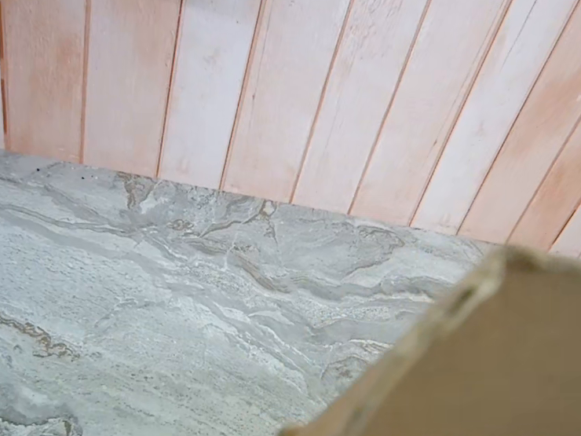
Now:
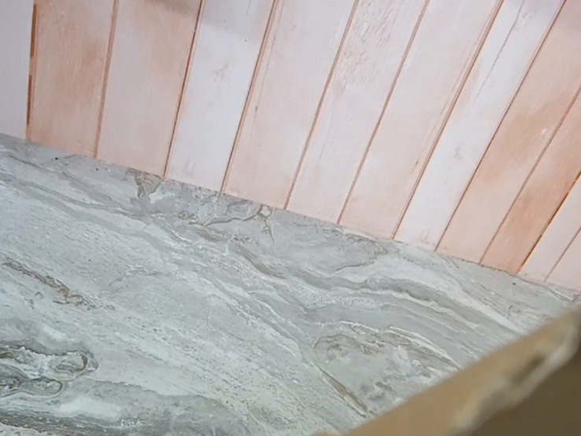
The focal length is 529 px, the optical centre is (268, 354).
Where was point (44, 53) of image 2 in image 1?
[14, 54]
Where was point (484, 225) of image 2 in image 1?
[511, 204]
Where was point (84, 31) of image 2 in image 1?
[56, 25]
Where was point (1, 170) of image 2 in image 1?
out of view
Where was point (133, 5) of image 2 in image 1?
out of view
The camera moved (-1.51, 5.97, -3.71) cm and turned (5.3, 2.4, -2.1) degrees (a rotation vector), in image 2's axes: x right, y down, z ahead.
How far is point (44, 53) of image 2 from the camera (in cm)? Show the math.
Same point in image 1: (14, 54)
Lens distortion: small, but non-square pixels can throw off triangulation
Depth: about 49.0 cm
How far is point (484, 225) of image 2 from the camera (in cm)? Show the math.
Same point in image 1: (511, 204)
Lens distortion: small, but non-square pixels can throw off triangulation
Depth: about 67.9 cm
